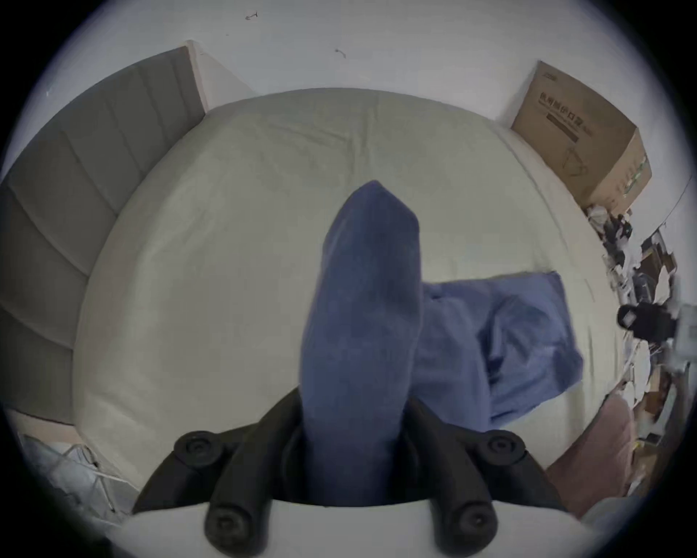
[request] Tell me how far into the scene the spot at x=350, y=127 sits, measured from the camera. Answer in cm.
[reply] 38.8
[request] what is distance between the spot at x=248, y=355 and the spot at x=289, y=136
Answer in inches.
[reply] 16.6
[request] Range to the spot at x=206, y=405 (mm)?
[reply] 151
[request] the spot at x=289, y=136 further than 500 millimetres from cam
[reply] No.
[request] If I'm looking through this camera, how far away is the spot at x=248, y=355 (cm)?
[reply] 18.0
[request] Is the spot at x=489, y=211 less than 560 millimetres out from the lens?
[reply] Yes.
